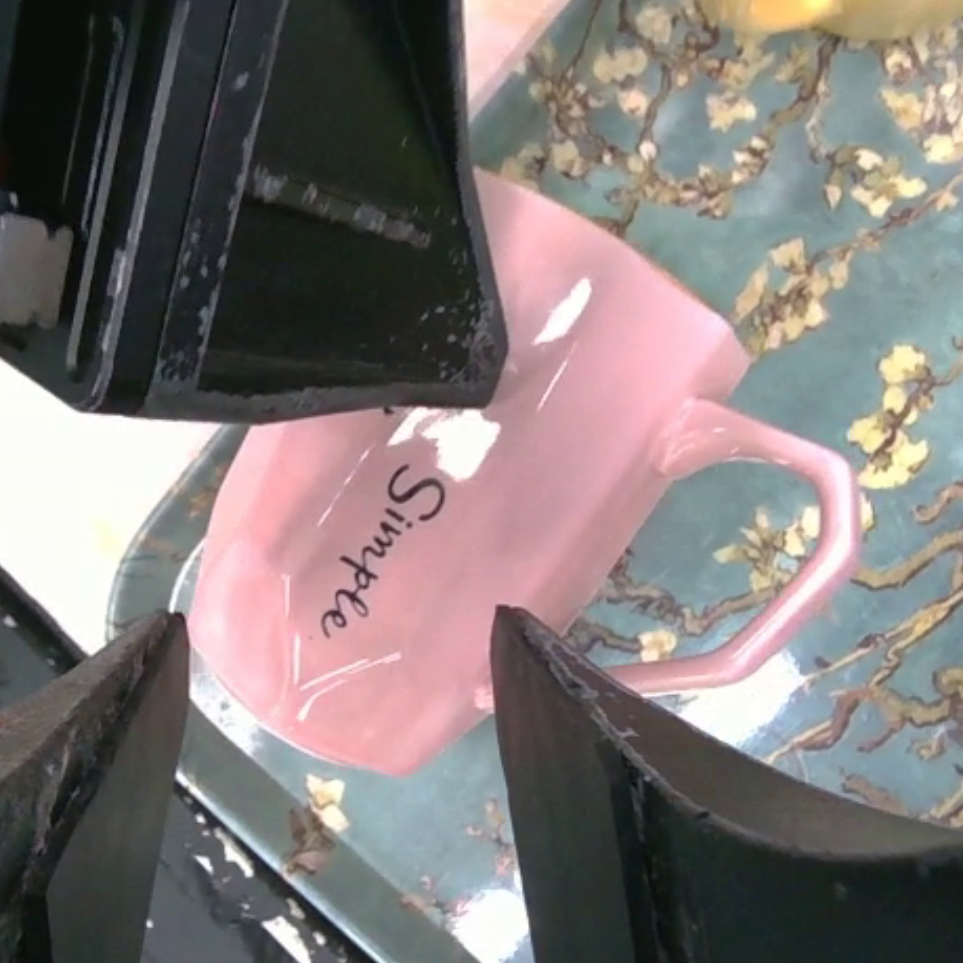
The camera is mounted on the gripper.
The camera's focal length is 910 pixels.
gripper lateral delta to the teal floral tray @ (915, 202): Right by 139 millimeters.
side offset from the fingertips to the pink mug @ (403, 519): Right by 11 millimeters.
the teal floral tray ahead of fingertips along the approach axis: 117 millimeters.
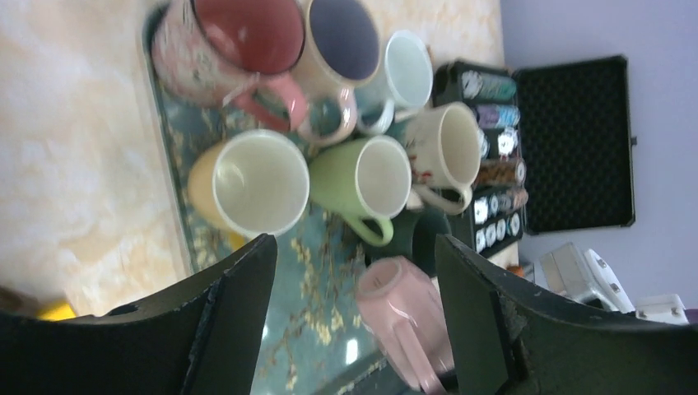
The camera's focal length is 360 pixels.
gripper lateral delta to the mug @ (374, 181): Right by 21 millimeters.
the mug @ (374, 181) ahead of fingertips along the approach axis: 193 millimeters.
